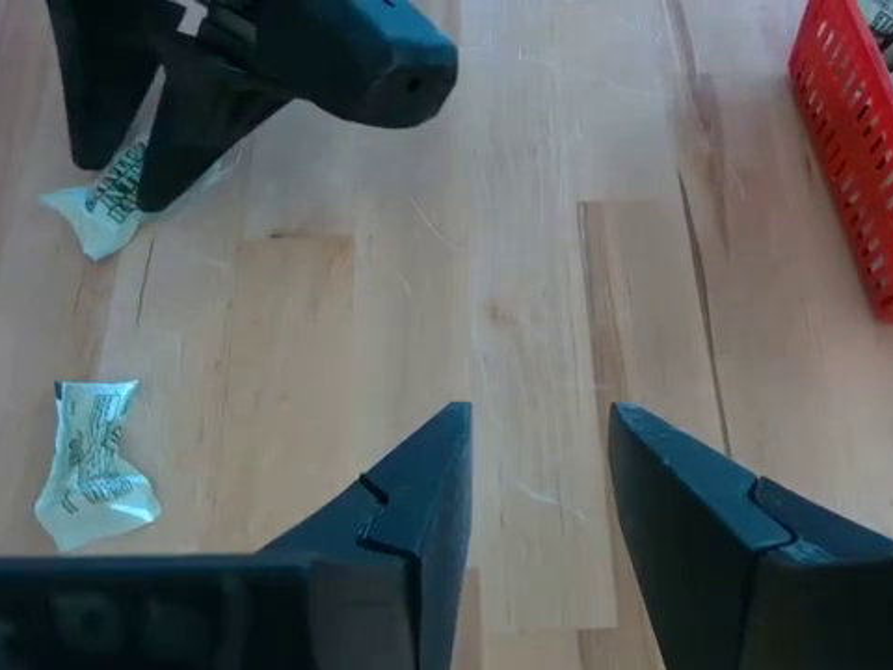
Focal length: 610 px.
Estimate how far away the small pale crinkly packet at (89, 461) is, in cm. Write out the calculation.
Actual span ≈ 5.2 cm
Edges: (75, 382), (103, 536)
Span in pixels = √((103 - 75)² + (536 - 382)²) = 157 px
Depth = focal length · actual span / span in pixels = 610 · 5.2 / 157 = 20.2 cm
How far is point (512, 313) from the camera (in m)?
0.23
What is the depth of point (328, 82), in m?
0.18
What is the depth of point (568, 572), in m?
0.20
